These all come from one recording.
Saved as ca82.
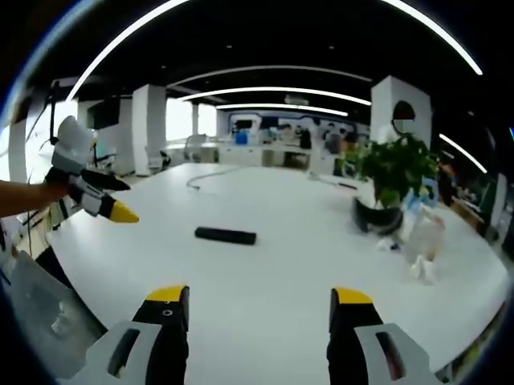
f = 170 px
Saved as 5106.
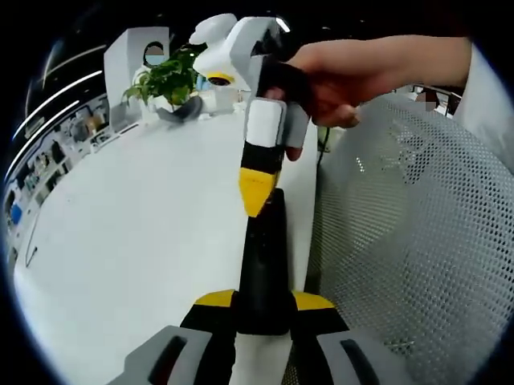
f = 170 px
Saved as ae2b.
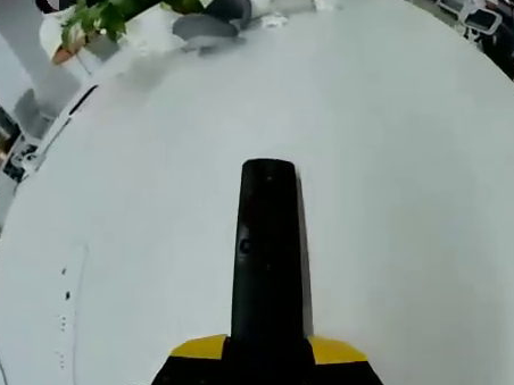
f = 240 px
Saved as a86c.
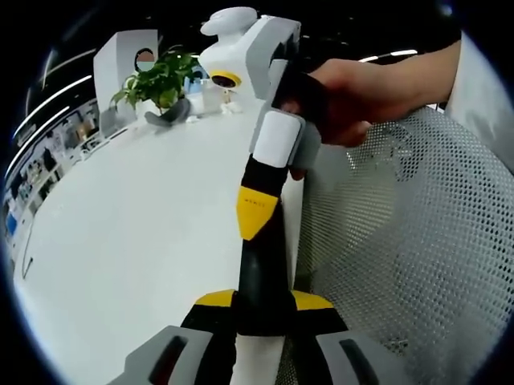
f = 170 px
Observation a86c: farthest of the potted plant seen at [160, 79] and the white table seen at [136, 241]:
potted plant
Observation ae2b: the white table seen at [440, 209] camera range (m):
0.13
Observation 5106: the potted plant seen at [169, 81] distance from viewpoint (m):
0.41
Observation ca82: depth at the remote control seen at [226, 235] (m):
0.38
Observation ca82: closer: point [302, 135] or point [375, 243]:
point [375, 243]
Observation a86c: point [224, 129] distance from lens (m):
0.40
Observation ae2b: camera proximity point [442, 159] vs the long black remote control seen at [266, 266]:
long black remote control seen at [266, 266]
